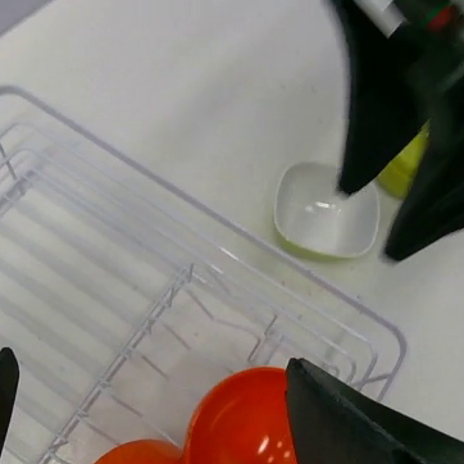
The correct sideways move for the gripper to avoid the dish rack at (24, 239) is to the right.
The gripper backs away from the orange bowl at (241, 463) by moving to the left.
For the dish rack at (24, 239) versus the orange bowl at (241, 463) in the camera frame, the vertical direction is up.
